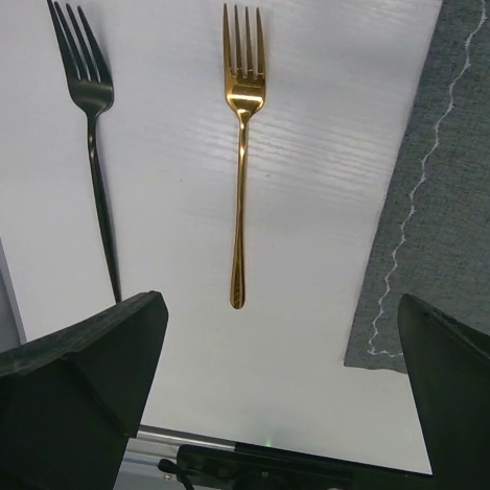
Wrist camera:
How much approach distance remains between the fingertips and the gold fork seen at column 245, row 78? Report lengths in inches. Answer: 6
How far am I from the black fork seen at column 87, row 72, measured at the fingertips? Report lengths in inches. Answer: 7
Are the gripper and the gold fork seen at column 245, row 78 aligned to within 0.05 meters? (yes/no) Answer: Yes.
